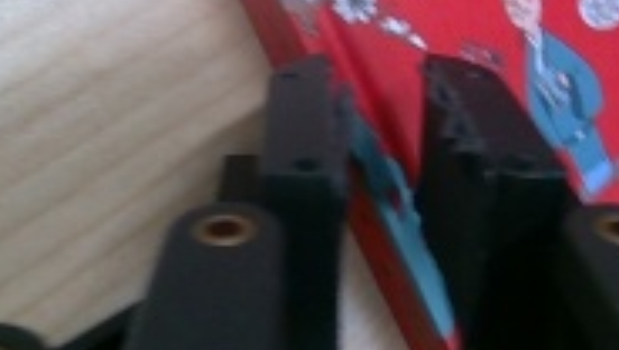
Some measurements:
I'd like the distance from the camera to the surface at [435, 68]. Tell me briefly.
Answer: About 9.3 centimetres from the camera.
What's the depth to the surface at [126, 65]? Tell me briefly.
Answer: The camera is 10.3 centimetres from the surface at [126, 65].
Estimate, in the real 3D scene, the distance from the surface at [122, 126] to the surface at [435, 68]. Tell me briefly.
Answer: I'd say 4.4 centimetres.
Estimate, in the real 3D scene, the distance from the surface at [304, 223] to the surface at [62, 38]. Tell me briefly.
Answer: Roughly 4.8 centimetres in a straight line.
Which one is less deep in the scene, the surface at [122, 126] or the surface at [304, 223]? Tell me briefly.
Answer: Looks like the surface at [304, 223].
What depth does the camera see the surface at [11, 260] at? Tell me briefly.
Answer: The depth is 9.4 centimetres.
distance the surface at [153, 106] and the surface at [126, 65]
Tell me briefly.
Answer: Best guess: 0.7 centimetres.
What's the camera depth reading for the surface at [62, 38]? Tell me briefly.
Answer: It's roughly 9.8 centimetres from the lens.
